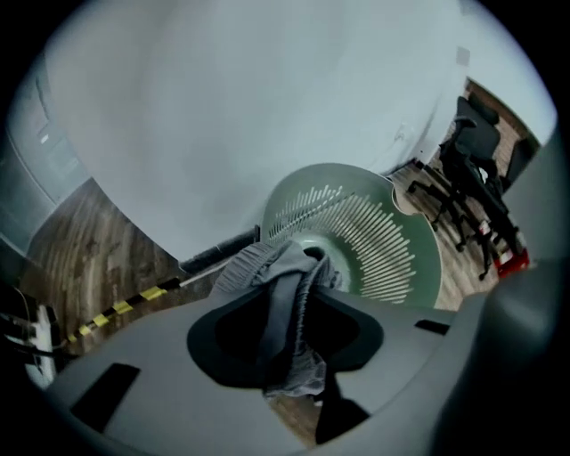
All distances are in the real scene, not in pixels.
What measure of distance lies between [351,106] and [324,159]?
15.4 centimetres

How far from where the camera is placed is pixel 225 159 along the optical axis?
0.200 metres

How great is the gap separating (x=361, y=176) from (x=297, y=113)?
0.664ft

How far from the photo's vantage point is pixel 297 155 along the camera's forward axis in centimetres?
27.9

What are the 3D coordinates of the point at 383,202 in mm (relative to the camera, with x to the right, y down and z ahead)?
(251, -55, 292)

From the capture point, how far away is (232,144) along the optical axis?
186mm

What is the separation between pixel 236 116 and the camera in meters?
0.157

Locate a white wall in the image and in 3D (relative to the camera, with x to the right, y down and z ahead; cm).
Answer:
[268,106], at (-2.4, -18.3, 16.8)

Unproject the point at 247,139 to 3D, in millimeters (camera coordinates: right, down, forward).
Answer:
(-60, -138, 193)

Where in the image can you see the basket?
[392, 250]

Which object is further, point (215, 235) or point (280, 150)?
point (215, 235)

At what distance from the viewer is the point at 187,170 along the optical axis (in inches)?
6.81

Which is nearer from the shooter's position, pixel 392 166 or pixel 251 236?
pixel 251 236

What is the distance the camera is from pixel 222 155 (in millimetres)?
190

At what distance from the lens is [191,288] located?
34.7 cm

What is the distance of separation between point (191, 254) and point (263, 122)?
34.9 centimetres

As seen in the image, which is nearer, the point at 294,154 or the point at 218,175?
the point at 218,175

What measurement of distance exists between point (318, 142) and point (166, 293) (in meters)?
0.619

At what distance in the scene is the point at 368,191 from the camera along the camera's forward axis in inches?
11.79

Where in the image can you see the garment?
(285, 304)
